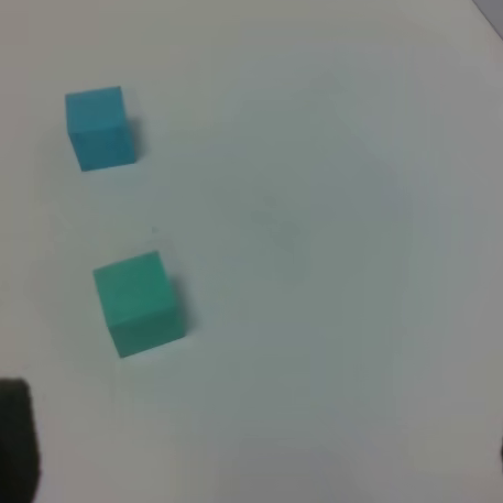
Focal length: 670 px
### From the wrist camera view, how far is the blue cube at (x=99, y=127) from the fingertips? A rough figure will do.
34 centimeters

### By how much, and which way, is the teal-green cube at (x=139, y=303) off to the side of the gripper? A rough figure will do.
5 centimeters to the left

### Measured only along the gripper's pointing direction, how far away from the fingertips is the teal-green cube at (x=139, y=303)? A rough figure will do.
21 centimeters

